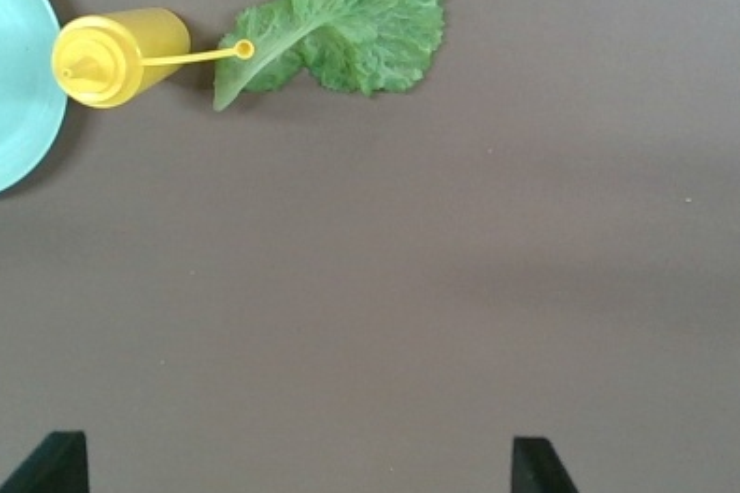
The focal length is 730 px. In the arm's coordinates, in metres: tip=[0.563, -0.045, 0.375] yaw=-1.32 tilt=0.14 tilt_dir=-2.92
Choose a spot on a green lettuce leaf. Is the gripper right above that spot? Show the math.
Green lettuce leaf: at (355, 19)
Going straight down, the gripper lands at: (335, 140)
Offset right in the picture: about 0.016 m
Offset up in the picture: about 0.086 m
Picture right, in the arm's axes = (cos(yaw), sin(yaw)) = (cos(-1.32), sin(-1.32)) = (0.248, -0.969)
Picture up, in the arm's axes = (-sin(yaw), cos(yaw)) = (0.969, 0.248)
Move = offset right * picture right + offset up * picture up = 0.016 * (0.248, -0.969) + 0.086 * (0.969, 0.248) = (0.087, 0.006) m
New position = tip + move = (0.563, -0.045) + (0.087, 0.006) = (0.650, -0.039) m
Distance to move = sqrt(0.087^2 + 0.006^2) = 0.087 m
Lined up (within 0.02 m)? 0.087 >= 0.02, so no
